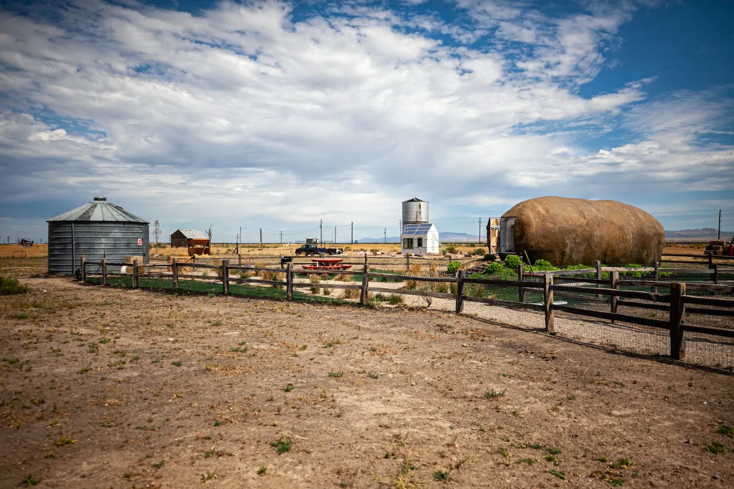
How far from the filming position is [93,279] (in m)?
22.6

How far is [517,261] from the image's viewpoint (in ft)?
70.5

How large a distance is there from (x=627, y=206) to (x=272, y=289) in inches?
785

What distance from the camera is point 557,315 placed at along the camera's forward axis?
43.9ft

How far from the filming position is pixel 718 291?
16312mm

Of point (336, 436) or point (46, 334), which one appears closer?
point (336, 436)

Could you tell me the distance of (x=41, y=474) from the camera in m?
4.24

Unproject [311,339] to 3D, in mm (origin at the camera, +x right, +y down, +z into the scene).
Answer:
(-1237, 2122, 9969)

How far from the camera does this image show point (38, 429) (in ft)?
17.2

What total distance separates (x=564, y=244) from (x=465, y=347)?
48.5 ft

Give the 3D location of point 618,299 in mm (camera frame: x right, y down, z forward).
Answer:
(6729, 1470, 11906)

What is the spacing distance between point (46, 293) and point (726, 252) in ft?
160

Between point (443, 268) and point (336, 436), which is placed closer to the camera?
point (336, 436)

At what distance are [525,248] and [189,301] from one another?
1581 centimetres

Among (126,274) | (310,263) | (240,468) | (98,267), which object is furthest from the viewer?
(310,263)

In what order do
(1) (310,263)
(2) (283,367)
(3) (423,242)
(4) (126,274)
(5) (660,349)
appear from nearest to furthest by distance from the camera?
(2) (283,367) < (5) (660,349) < (4) (126,274) < (1) (310,263) < (3) (423,242)

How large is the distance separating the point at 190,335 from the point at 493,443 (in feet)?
25.3

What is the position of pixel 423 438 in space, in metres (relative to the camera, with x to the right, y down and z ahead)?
(0.64, 2.21, 5.07)

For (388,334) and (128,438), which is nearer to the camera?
(128,438)

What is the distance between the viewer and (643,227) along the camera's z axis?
2411cm

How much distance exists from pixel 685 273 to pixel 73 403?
1892 cm

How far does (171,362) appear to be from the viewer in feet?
26.3

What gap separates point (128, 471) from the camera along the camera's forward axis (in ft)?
14.1
